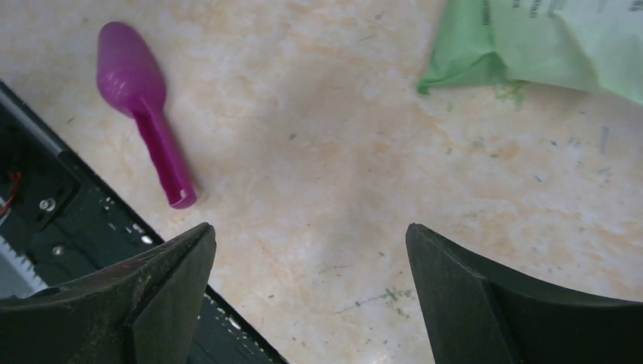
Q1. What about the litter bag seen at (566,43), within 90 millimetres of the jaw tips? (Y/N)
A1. N

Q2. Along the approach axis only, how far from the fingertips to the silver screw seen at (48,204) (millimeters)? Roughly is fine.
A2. roughly 129 millimetres

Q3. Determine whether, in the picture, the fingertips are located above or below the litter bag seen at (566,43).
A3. below

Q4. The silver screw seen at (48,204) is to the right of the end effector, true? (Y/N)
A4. N

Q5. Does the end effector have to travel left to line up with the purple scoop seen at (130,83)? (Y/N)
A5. Y

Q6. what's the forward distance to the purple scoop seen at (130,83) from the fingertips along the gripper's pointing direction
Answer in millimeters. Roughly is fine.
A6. roughly 200 millimetres

